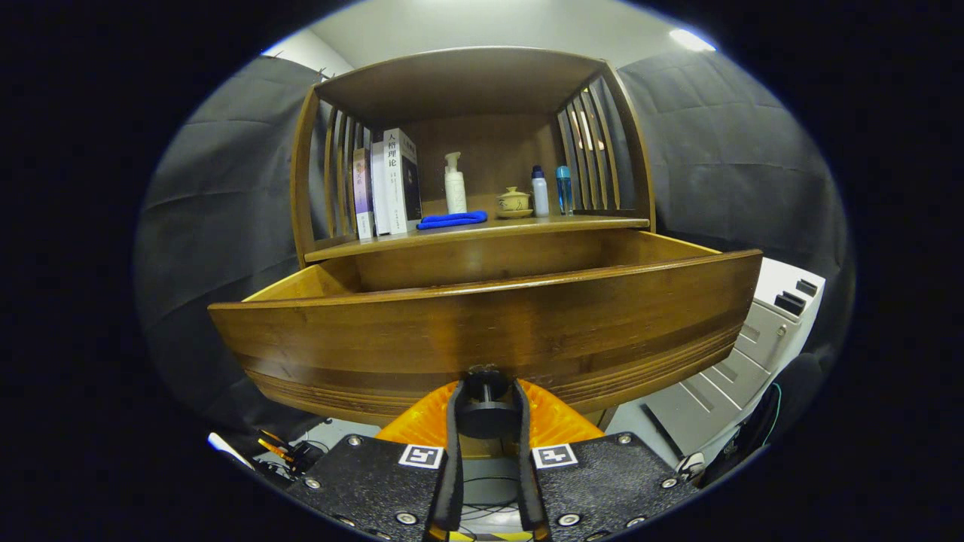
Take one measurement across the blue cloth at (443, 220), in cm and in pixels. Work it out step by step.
Actual size ≈ 14.8 cm
Opposite edges: (417, 223), (487, 216)
Size in the image = √((487 - 417)² + (223 - 216)²) = 70 px
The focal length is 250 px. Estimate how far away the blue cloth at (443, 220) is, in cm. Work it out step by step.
Depth = focal length × actual size / size in the image = 250 × 14.8 / 70 = 52.9 cm
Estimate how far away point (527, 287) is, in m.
0.13
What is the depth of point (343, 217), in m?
0.42
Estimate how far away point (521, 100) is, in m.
0.46
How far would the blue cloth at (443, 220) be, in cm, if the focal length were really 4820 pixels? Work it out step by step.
Depth = focal length × actual size / size in the image = 4820 × 14.8 / 70 = 1019.1 cm
